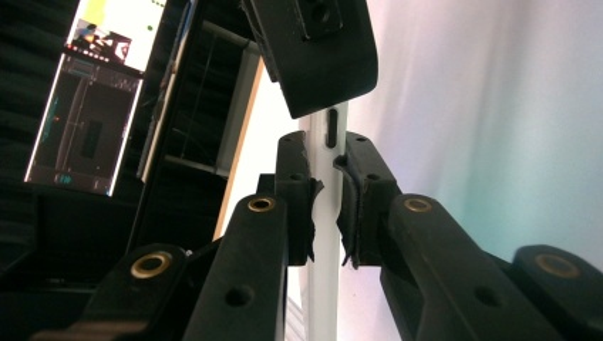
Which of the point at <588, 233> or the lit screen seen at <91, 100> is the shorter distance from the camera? point at <588, 233>
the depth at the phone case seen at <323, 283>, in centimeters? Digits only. 11.1
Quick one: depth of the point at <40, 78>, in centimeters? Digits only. 142.2
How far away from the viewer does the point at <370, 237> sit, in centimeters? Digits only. 8.7
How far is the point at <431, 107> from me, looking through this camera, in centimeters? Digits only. 19.1
